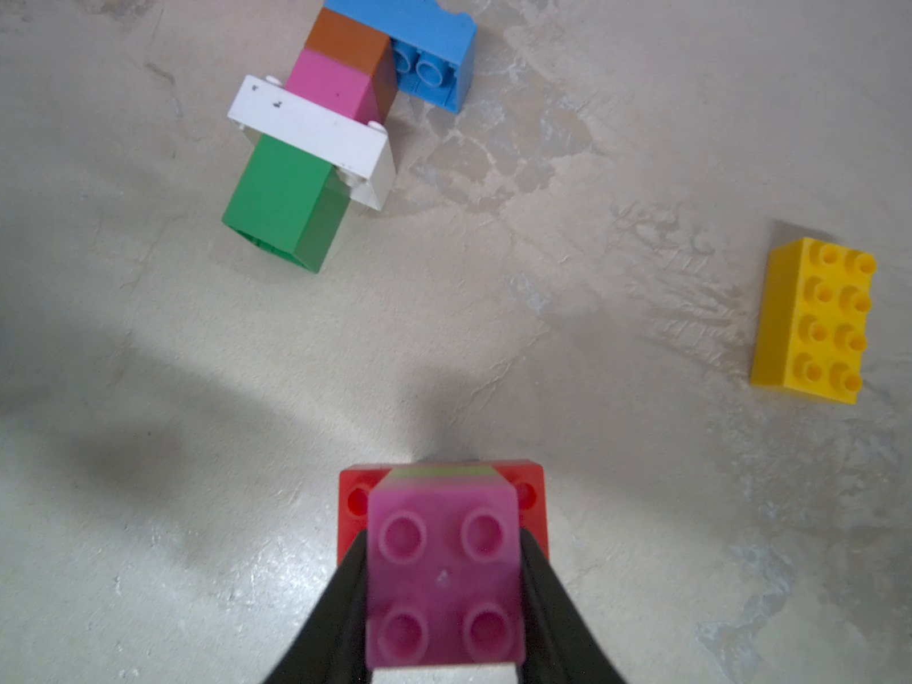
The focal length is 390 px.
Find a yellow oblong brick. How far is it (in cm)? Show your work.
Position in the image: (812, 320)
Opposite edges: (804, 394), (827, 242)
Apparent size = √((827 - 804)² + (394 - 242)²) = 154 px
Physical size ≈ 6.4 cm
Distance = focal length · physical size / apparent size = 390 · 6.4 / 154 = 16.2 cm
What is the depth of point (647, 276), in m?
0.19
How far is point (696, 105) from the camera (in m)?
0.20
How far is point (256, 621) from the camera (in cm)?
17.3
